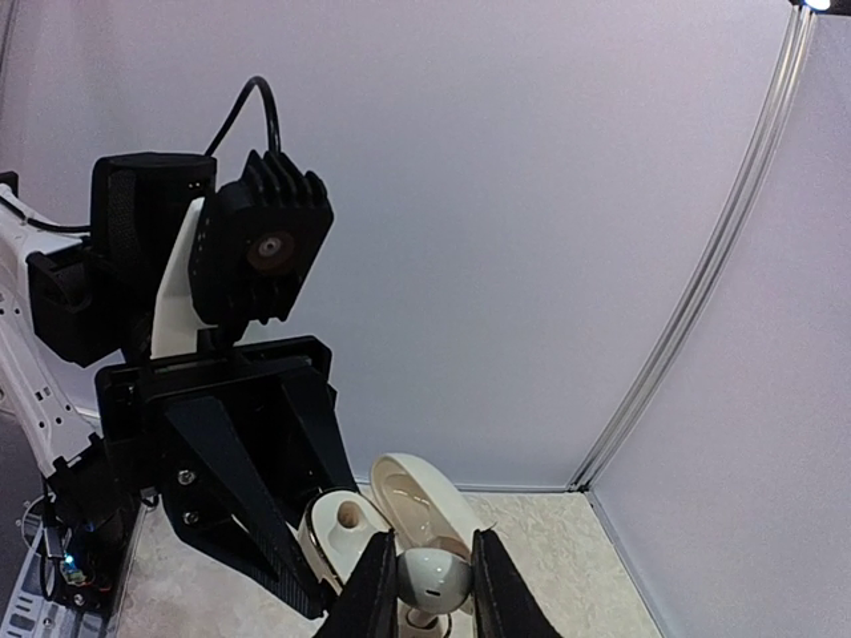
Prompt: How far is the white earbud located at (435, 578) from my fingertips? (in mm)
Response: 10 mm.

